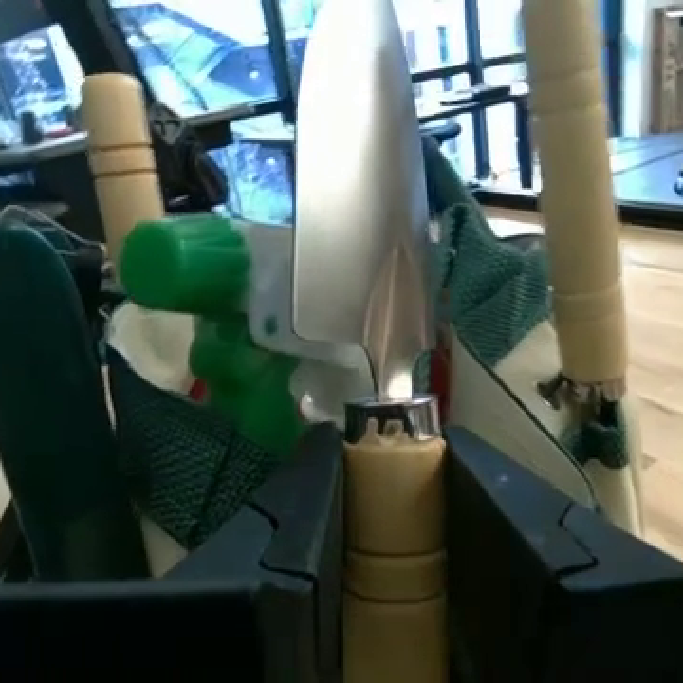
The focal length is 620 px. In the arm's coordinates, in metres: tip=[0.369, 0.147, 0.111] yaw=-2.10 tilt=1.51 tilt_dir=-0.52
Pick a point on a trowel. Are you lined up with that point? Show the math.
Trowel: pixel (367, 285)
Where the gripper would land if lowered straight down: (400, 446)
Offset right in the picture: about 0.001 m
Offset up in the picture: about 0.005 m
Picture right, in the arm's axes = (cos(yaw), sin(yaw)) = (cos(-2.10), sin(-2.10)) = (-0.505, -0.863)
Picture up, in the arm's axes = (-sin(yaw), cos(yaw)) = (0.863, -0.505)
Move = offset right * picture right + offset up * picture up = 0.001 * (-0.505, -0.863) + 0.005 * (0.863, -0.505) = (0.004, -0.003) m
New position = tip + move = (0.369, 0.147) + (0.004, -0.003) = (0.373, 0.144) m
Distance to move = sqrt(0.004^2 + (-0.003)^2) = 0.005 m
Lined up (within 0.02 m)? 0.005 < 0.02, so yes
